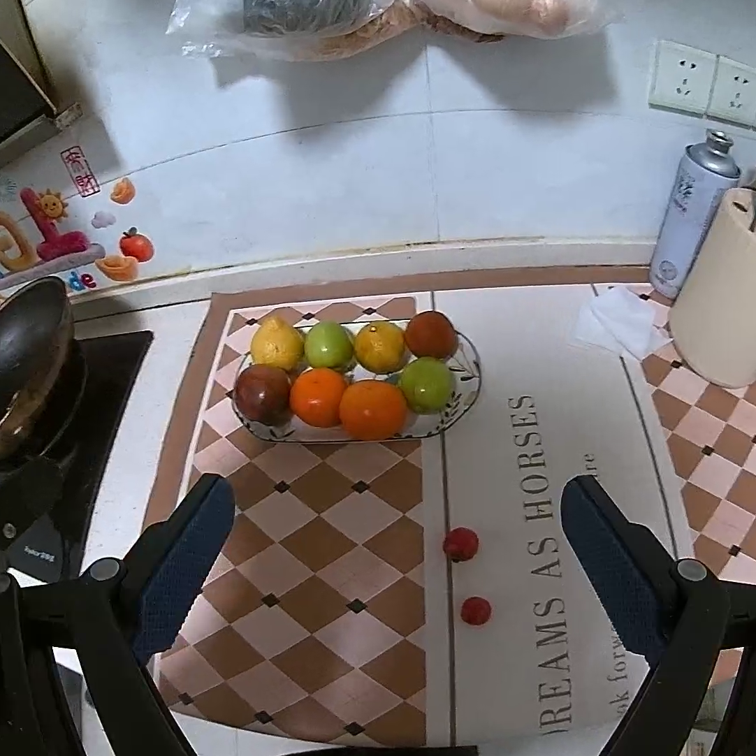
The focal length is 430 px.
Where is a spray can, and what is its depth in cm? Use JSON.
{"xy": [696, 212], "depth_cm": 41.0}
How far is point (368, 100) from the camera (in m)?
0.409
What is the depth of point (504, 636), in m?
0.308
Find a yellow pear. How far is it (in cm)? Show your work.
Location: (277, 342)
Edge pixels: (253, 335), (304, 348)
Span in pixels = √((304 - 253)² + (348 - 335)²) = 53 px
Real span ≈ 6.0 cm
Depth = focal length · real span / span in pixels = 430 · 6.0 / 53 = 48.7 cm
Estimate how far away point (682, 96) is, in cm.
35.9
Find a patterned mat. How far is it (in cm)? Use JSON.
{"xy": [328, 541], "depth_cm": 38.2}
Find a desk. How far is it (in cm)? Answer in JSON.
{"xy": [497, 715], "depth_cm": 26.2}
